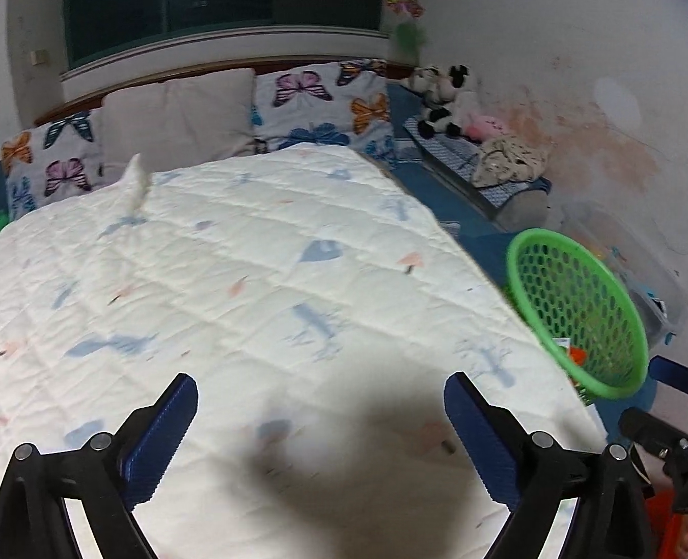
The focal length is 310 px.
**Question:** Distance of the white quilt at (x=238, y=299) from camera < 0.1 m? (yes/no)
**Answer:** no

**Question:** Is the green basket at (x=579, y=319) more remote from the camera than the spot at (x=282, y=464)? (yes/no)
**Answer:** yes

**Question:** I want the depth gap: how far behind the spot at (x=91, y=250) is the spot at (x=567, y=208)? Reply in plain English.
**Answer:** Subtracting the depth of the spot at (x=91, y=250) from that of the spot at (x=567, y=208) gives 0.371 m.

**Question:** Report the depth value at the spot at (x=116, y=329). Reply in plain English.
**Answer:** Along the camera's viewing axis, the spot at (x=116, y=329) is 0.230 m out.

